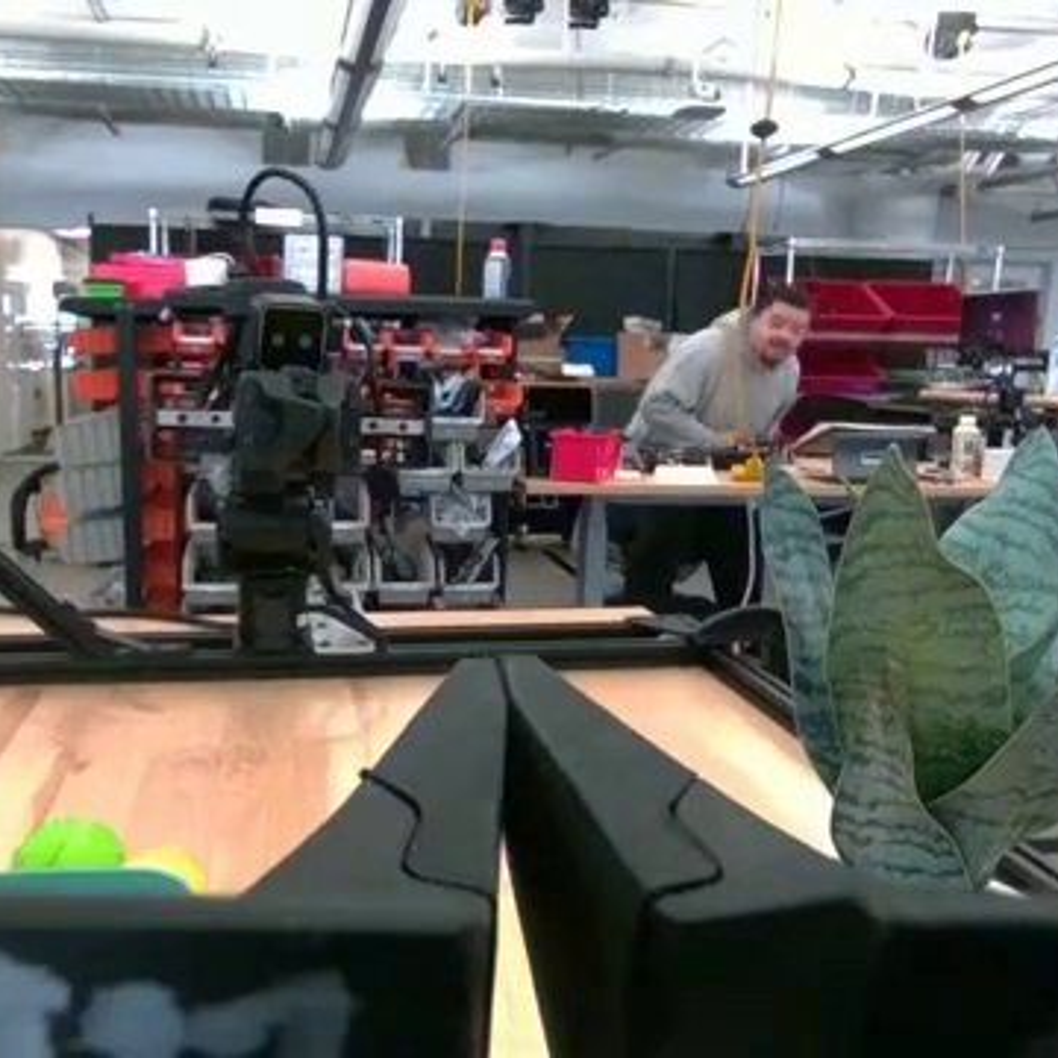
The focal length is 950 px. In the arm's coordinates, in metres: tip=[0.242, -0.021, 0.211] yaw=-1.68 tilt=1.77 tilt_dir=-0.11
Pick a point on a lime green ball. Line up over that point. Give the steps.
Lime green ball: at (74, 841)
Going straight down, the gripper lands: below the image
Gap right in the image ≈ -0.159 m
Gap up in the image ≈ 0.303 m
Image right, in the arm's axes = (cos(yaw), sin(yaw)) = (cos(-1.68), sin(-1.68)) = (-0.109, -0.994)
Image up, in the arm's axes = (-sin(yaw), cos(yaw)) = (0.994, -0.109)
Move = gap right × image right + gap up × image up = -0.159 × (-0.109, -0.994) + 0.303 × (0.994, -0.109) = (0.319, 0.125) m
Goal = tip + move = (0.242, -0.021) + (0.319, 0.125) = (0.561, 0.104) m
Length of the move = √(0.319² + 0.125²) = 0.343 m
Lined up before moving (within 0.02 m)? 0.343 ≥ 0.02, so no
